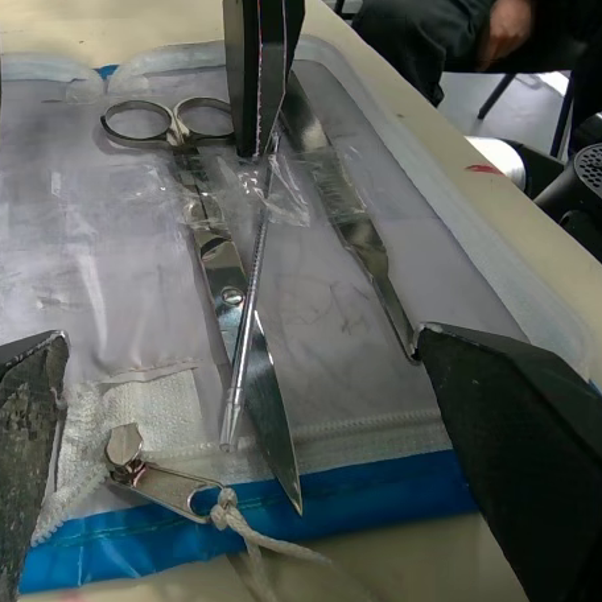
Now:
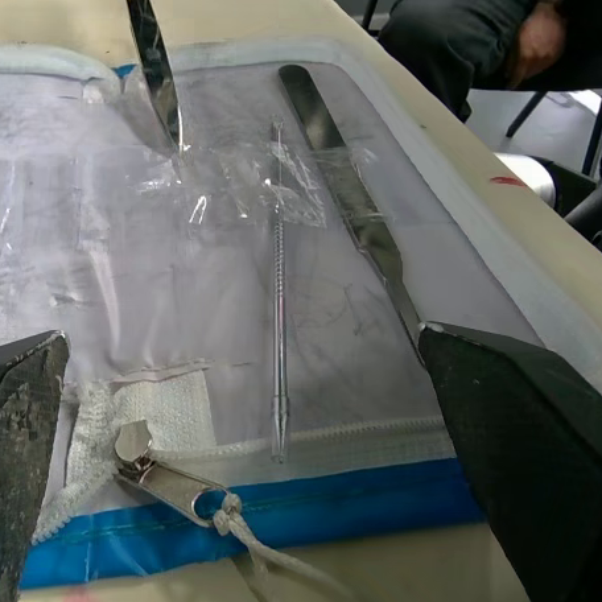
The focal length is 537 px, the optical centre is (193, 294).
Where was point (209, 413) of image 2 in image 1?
[198, 413]
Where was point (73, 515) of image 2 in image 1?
[65, 519]
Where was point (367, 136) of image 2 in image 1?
[350, 133]
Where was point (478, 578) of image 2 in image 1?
[470, 568]
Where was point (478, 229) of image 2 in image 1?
[461, 222]
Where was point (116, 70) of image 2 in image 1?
[99, 71]
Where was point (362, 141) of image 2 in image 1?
[345, 139]
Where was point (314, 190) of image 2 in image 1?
[298, 190]
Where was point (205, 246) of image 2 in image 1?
[190, 247]
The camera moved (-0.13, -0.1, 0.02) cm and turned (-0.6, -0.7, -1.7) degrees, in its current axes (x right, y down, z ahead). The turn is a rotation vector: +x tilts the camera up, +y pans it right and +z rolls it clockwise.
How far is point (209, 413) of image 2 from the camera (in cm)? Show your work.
In image 1: (198, 413)
Lens distortion: small
Without the rotation = (198, 413) rotated by (0.6, 0.7, 1.7) degrees = (201, 407)
Shift in x = 201 - 209 = -8 px, too small to triangulate
Estimated depth ≈ 9.7 cm
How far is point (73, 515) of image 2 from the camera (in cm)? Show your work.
In image 1: (65, 519)
Lens distortion: small
Without the rotation = (65, 519) rotated by (0.6, 0.7, 1.7) degrees = (66, 508)
Shift in x = 66 - 73 = -7 px, too small to triangulate
Estimated depth ≈ 8.6 cm
